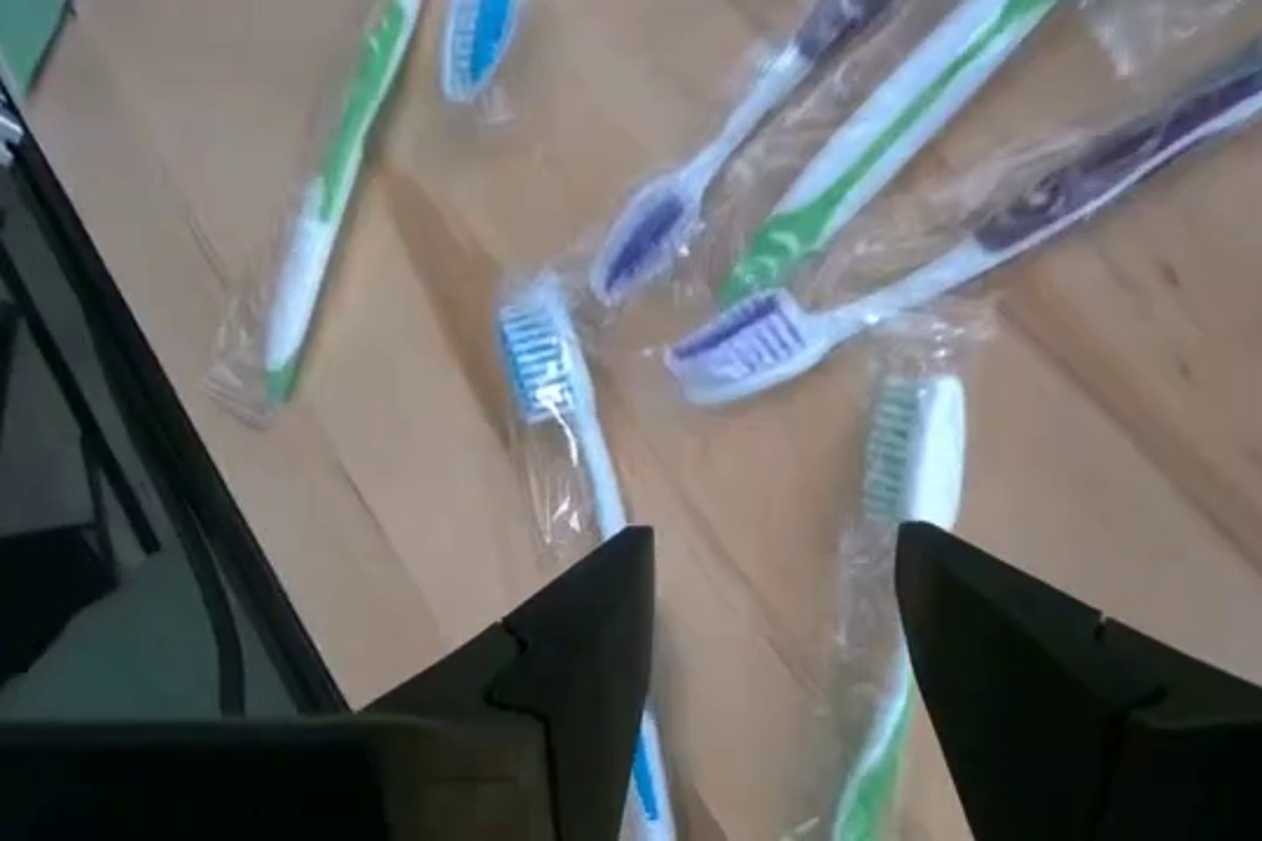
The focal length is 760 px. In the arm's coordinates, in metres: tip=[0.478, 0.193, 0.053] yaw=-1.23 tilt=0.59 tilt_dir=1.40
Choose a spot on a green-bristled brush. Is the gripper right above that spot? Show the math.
Green-bristled brush: at (898, 491)
Where the gripper would land: (893, 494)
Gap right in the image ≈ 0.000 m
Gap up in the image ≈ 0.001 m
Image right, in the arm's axes = (cos(yaw), sin(yaw)) = (cos(-1.23), sin(-1.23)) = (0.334, -0.942)
Image up, in the arm's axes = (-sin(yaw), cos(yaw)) = (0.942, 0.334)
Move = gap right × image right + gap up × image up = 0.000 × (0.334, -0.942) + 0.001 × (0.942, 0.334) = (0.001, 0.000) m
New position = tip + move = (0.478, 0.193) + (0.001, 0.000) = (0.479, 0.193) m
Length of the move = √(0.001² + 0.000²) = 0.001 m
Lined up (within 0.02 m)? 0.001 < 0.02, so yes
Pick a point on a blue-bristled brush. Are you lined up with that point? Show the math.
Blue-bristled brush: at (555, 363)
Where the gripper would land: (893, 494)
Gap right in the image ≈ -0.077 m
Gap up in the image ≈ 0.026 m
Image right, in the arm's axes = (cos(yaw), sin(yaw)) = (cos(-1.23), sin(-1.23)) = (0.334, -0.942)
Image up, in the arm's axes = (-sin(yaw), cos(yaw)) = (0.942, 0.334)
Move = gap right × image right + gap up × image up = -0.077 × (0.334, -0.942) + 0.026 × (0.942, 0.334) = (-0.001, 0.081) m
New position = tip + move = (0.478, 0.193) + (-0.001, 0.081) = (0.477, 0.274) m
Length of the move = √((-0.001)² + 0.081²) = 0.081 m
Lined up (within 0.02 m)? 0.081 ≥ 0.02, so no
